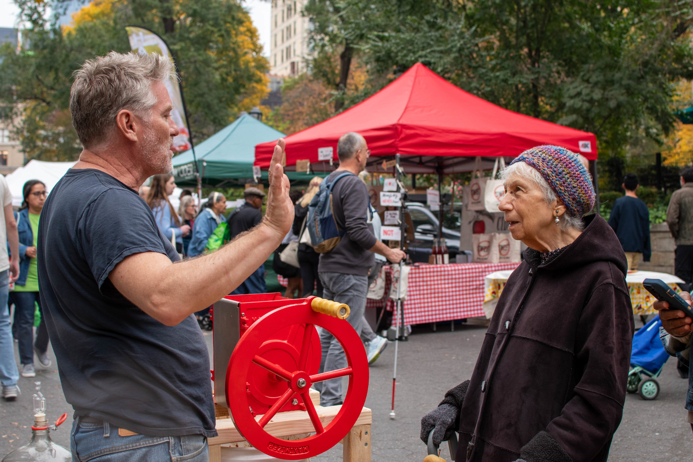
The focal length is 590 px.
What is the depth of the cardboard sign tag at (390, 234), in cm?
613.3
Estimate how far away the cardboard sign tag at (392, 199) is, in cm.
625.4
